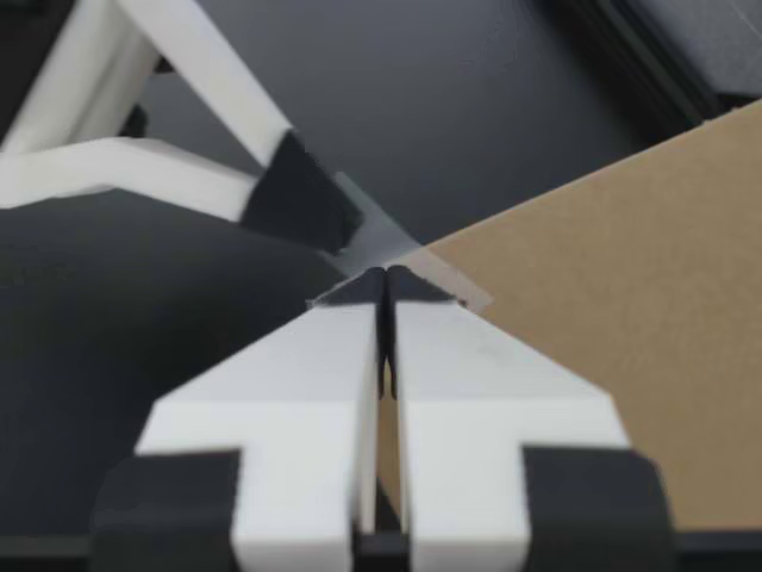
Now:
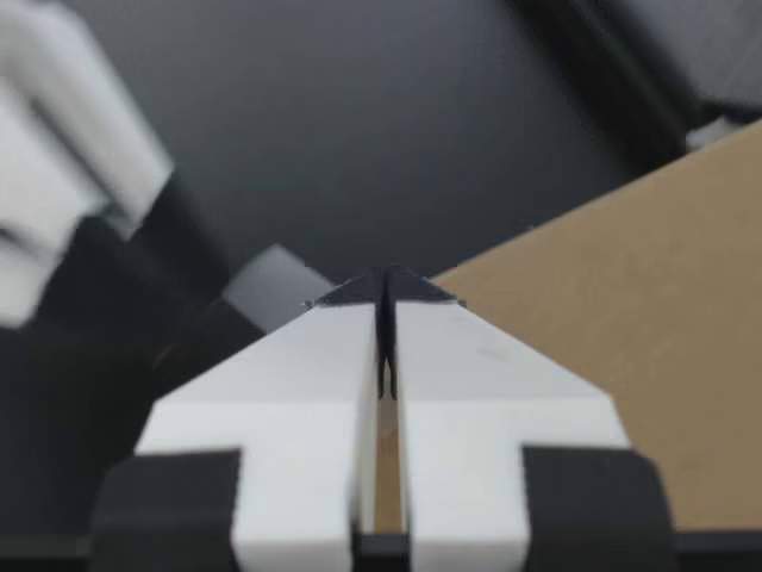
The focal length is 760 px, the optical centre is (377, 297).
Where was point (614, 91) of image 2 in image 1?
[634, 84]
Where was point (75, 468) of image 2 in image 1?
[128, 420]
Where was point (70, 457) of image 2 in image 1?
[123, 409]
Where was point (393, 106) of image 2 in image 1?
[426, 95]
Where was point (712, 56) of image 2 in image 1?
[727, 53]
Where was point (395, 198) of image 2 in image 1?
[428, 179]
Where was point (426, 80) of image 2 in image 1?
[457, 71]
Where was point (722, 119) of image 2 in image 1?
[736, 110]
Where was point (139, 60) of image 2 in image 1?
hidden
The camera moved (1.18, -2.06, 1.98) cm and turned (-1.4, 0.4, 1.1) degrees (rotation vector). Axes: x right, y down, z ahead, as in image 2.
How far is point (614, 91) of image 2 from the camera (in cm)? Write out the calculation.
Match in image 1: (634, 84)
Lens distortion: small
Without the rotation = (634, 84) rotated by (1.4, -0.4, -1.1) degrees = (626, 59)
Disparity in y = 59 - 91 = -32 px
Pixels from centre = 59 - 297 = -238 px
Depth = (focal length * move down - pixels from centre * move ahead) / disparity = (760 * (-2.06) - (-238) * 1.98) / (-32) = (-1565.6 - (-471.24)) / (-32) = -1094.36 / (-32) = 34.2 cm
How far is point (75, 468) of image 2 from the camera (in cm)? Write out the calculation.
Match in image 1: (128, 420)
Lens distortion: small
Without the rotation = (128, 420) rotated by (1.4, -0.4, -1.1) degrees = (125, 406)
Disparity in y = 406 - 468 = -62 px
Pixels from centre = 406 - 297 = 109 px
Depth = (focal length * move down - pixels from centre * move ahead) / disparity = (760 * (-2.06) - 109 * 1.98) / (-62) = (-1565.6 - 215.82) / (-62) = -1781.42 / (-62) = 28.7 cm
